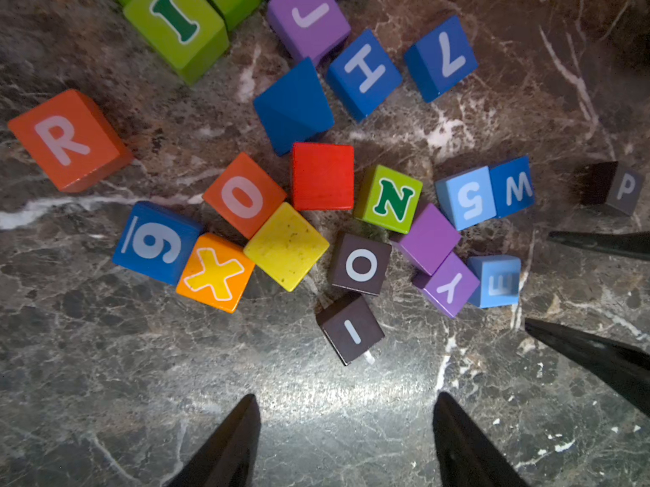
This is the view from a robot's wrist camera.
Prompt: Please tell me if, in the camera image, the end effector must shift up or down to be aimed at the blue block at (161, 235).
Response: Up.

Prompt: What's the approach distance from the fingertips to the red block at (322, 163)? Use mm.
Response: About 74mm.

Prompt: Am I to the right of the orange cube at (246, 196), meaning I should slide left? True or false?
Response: True.

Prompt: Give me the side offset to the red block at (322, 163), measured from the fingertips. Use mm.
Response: 11mm to the left.

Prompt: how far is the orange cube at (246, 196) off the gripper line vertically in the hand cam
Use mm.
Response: 45mm up.

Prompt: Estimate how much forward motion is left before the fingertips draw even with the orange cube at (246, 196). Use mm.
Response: About 74mm.

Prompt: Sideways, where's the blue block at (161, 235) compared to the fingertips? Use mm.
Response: 86mm to the left.

